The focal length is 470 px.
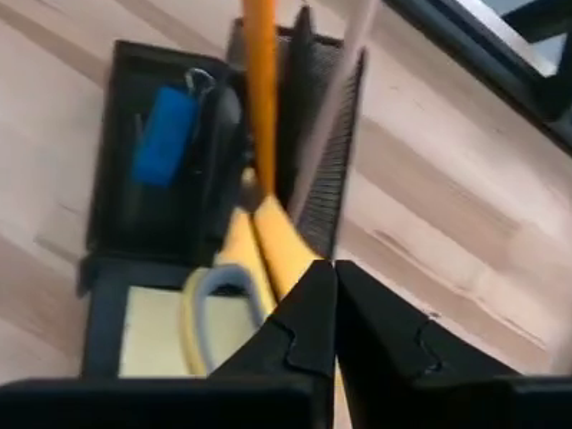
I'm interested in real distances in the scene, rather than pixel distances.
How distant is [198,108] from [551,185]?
9.79 inches

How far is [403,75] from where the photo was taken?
0.953 ft

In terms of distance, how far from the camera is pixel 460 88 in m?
0.299

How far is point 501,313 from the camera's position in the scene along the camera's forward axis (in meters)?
0.321

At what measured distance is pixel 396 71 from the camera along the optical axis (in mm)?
289

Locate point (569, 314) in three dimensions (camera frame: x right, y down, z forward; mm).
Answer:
(205, 73, 331)

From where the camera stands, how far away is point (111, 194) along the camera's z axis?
25.4 centimetres

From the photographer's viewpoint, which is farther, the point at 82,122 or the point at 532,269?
the point at 532,269

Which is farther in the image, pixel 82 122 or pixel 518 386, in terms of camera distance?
pixel 82 122

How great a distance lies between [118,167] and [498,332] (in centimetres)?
27.1

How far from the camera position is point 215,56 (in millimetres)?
270

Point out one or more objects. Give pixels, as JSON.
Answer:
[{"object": "orange pencil", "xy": [255, 69]}, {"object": "yellow-handled scissors", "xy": [247, 261]}]

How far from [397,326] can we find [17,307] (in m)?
0.253

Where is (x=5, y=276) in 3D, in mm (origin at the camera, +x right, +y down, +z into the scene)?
(-154, 34, 257)

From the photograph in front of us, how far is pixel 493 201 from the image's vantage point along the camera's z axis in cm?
31.2

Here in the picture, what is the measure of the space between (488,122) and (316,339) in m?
0.284

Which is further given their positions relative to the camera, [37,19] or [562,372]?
[562,372]

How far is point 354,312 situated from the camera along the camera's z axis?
8.1cm
